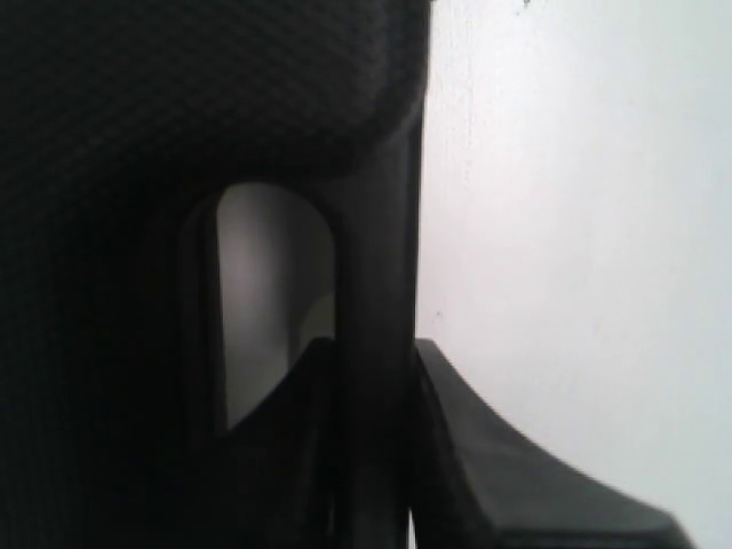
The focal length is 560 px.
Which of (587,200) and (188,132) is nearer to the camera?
(188,132)

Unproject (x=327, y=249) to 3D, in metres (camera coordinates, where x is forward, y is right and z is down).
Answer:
(0.136, -0.009, -0.001)

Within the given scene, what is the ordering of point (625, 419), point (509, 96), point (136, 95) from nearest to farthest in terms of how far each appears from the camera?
point (136, 95) < point (509, 96) < point (625, 419)

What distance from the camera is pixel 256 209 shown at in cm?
13.2

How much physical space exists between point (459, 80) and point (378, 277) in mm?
70

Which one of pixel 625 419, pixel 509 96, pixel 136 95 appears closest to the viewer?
pixel 136 95

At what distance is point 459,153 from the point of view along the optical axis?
13.7 cm

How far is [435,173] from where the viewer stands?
0.14 m

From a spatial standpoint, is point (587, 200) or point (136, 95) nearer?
point (136, 95)

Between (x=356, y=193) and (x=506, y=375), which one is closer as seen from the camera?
(x=356, y=193)

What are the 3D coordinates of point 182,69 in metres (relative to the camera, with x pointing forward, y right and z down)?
(0.064, -0.021, -0.021)

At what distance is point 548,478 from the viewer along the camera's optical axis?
6.7cm

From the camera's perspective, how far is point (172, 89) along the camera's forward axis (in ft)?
0.21

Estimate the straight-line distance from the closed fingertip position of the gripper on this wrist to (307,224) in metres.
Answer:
0.04

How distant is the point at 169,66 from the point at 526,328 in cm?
11.5

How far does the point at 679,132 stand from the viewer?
13.9 cm

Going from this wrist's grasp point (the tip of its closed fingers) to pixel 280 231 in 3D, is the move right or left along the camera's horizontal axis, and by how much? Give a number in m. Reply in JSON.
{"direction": "left", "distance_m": 0.022}

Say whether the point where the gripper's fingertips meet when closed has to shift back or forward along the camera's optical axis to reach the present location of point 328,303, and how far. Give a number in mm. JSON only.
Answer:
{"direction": "forward", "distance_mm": 20}

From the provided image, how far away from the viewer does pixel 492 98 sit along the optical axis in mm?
134

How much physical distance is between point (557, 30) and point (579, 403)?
0.320 feet

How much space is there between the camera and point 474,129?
136 mm

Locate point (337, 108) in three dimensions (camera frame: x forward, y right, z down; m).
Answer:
(0.066, -0.003, -0.017)

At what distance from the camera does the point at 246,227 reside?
0.13 m

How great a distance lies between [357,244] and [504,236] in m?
0.07

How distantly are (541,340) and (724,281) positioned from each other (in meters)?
0.05

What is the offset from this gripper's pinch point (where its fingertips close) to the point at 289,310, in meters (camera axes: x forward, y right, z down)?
(0.020, -0.020, -0.019)

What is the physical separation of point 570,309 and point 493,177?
41 mm
